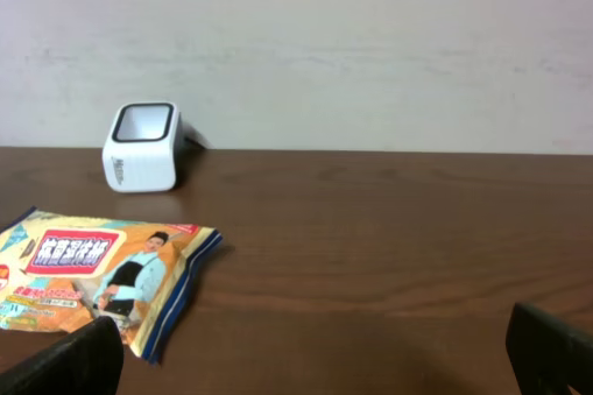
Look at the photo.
Operator: Hey, is the white barcode scanner within 600 millimetres of your fingertips right now?
Robot: yes
Operator: Relative to my gripper, is the printed snack pouch at (68,269) on the left or the right?
Robot: left
Operator: Looking down the gripper's axis, how far ahead of the tips is the printed snack pouch at (68,269) in mm? Roughly is fine.
Robot: 187
